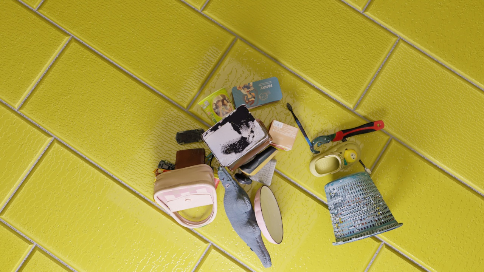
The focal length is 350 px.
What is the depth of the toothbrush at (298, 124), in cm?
123.2
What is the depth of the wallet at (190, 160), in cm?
117.1
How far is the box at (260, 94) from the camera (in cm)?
122.3
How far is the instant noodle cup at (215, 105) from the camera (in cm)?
119.7
